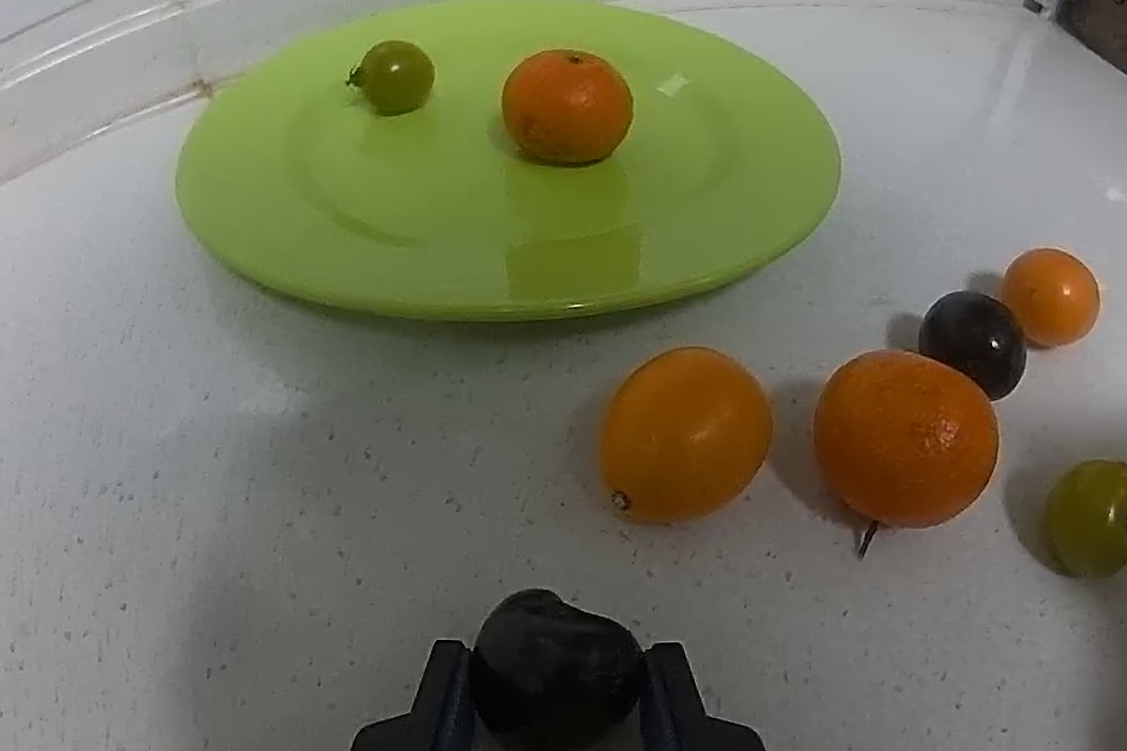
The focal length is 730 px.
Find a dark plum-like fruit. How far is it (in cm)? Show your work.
Position in the image: (554, 671)
Opposite edges: (473, 642), (628, 715)
Apparent span = √((628 - 473)² + (715 - 642)²) = 171 px
Actual span ≈ 2.7 cm
Distance = focal length · actual span / apparent span = 730 · 2.7 / 171 = 11.5 cm
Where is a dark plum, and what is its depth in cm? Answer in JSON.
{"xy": [974, 344], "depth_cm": 15.5}
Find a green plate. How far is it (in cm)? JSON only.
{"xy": [507, 243], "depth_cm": 18.7}
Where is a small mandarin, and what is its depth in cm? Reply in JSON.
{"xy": [1050, 293], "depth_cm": 16.9}
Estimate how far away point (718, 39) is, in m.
0.254
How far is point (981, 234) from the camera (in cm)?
21.9
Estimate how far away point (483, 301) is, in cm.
15.8
